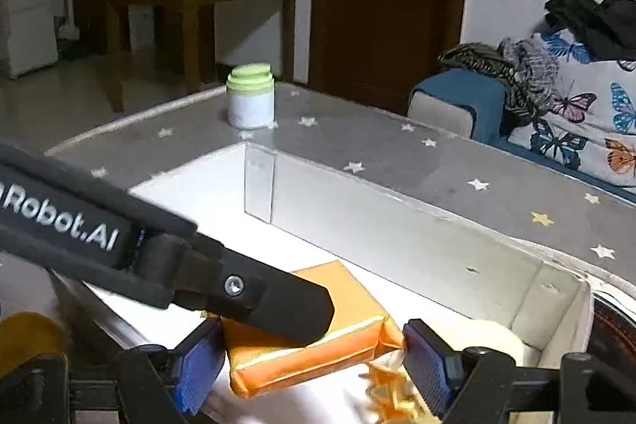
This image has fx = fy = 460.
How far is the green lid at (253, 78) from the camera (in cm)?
58.3
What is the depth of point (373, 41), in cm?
235.7
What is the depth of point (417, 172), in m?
0.500
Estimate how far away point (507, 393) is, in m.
0.075
